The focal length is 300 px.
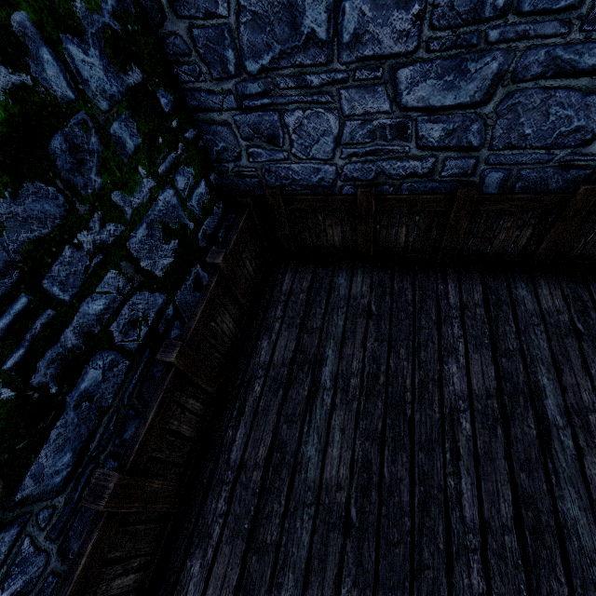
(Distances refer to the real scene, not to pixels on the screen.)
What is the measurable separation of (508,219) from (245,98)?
2.79m

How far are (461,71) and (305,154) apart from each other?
4.47 feet

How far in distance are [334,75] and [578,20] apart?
152 centimetres

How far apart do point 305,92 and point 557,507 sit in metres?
3.79

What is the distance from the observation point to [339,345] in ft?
10.8

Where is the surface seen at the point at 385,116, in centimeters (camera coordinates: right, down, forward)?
(73, -152, 249)

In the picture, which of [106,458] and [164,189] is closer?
[106,458]

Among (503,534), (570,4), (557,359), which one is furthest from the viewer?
(557,359)

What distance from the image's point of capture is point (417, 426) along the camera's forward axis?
8.87ft

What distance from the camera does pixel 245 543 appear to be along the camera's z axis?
2434 mm

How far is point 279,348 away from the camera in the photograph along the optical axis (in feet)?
11.2

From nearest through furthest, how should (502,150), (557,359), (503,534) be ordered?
(503,534)
(502,150)
(557,359)

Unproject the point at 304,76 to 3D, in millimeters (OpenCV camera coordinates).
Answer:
(48, -1770, 2385)

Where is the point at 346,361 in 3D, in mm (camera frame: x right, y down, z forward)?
(521, 680, 3176)

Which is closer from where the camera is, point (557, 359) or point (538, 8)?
point (538, 8)

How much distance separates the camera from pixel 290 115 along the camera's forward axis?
8.71 ft

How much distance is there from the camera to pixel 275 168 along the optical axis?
312 centimetres

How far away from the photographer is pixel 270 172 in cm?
318

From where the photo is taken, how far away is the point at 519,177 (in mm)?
2658

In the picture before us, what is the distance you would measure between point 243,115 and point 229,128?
0.21 m

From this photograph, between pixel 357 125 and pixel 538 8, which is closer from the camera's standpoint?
pixel 538 8

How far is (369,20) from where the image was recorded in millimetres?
2029

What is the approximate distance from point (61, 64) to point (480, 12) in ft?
8.40
